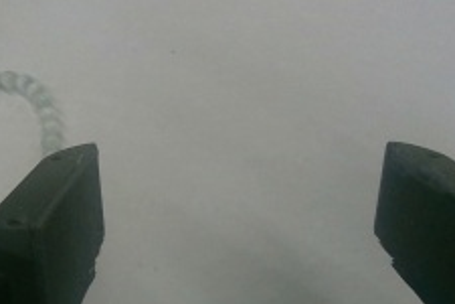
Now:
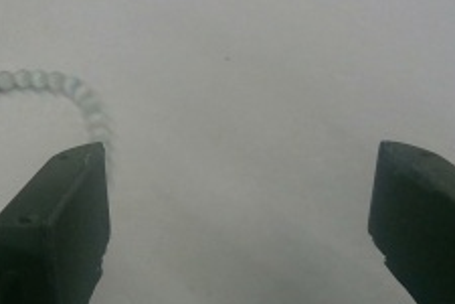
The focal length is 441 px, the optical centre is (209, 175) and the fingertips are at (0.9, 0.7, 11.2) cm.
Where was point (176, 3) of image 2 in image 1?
[128, 3]
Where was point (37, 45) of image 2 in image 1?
out of view
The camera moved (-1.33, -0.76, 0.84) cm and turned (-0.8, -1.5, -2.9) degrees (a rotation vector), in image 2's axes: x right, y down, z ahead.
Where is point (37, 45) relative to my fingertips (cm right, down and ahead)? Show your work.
In image 1: out of view, so can't triangulate
Depth ≈ 15.7 cm
Right of the camera = (x - centre x) · depth / focal length = (37 - 209) · 15.7 / 441 = -6.1 cm
Down from the camera = (y - centre y) · depth / focal length = (45 - 175) · 15.7 / 441 = -4.6 cm
From the fingertips = (right, down, depth) - fingertips = (-6.1, -4.6, 15.7) - (0.9, 0.7, 11.2) = (-7.0, -5.3, 4.5) cm
Is that point where the fingertips would close? no
